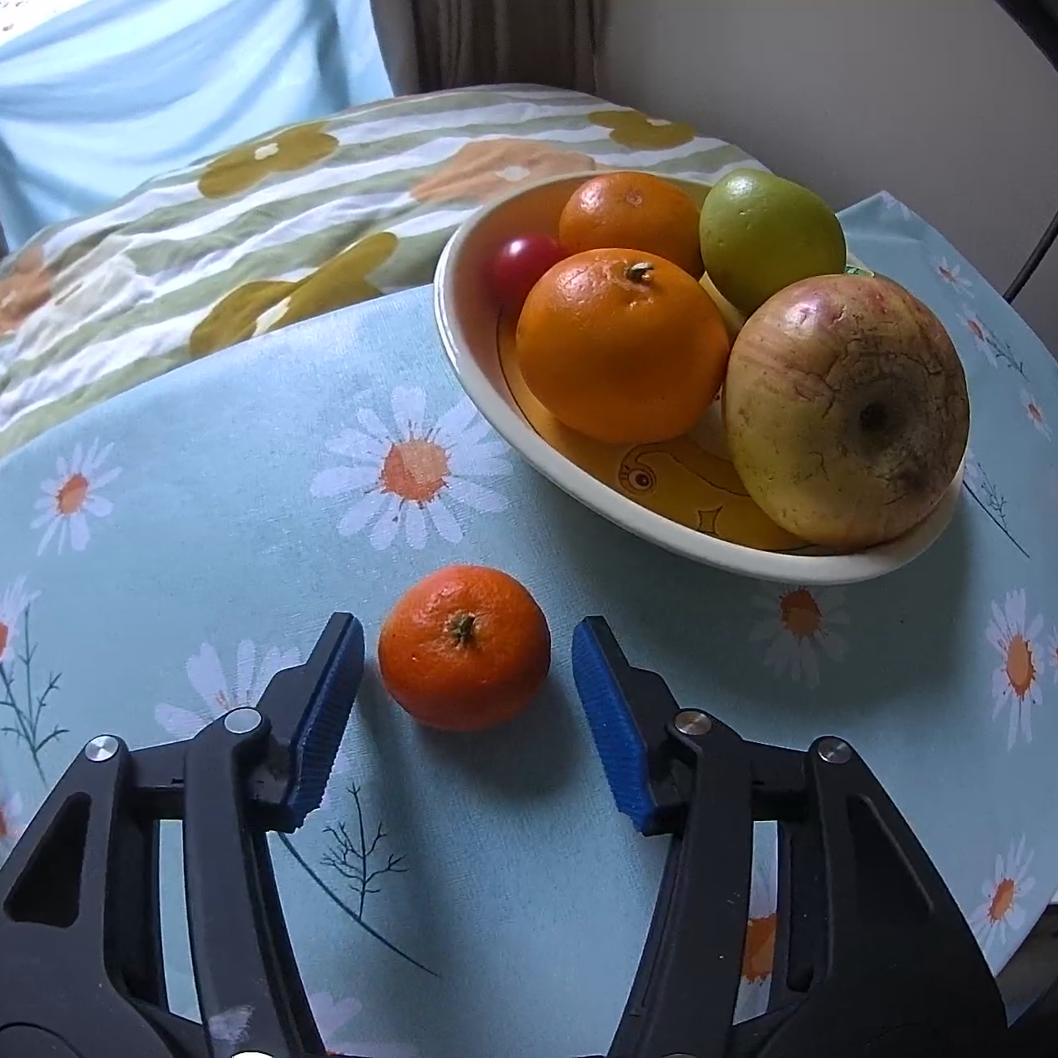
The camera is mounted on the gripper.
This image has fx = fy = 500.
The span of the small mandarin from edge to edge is 0.036 m.
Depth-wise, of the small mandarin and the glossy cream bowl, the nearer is the small mandarin.
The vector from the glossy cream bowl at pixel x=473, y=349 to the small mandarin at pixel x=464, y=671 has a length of 0.085 m.
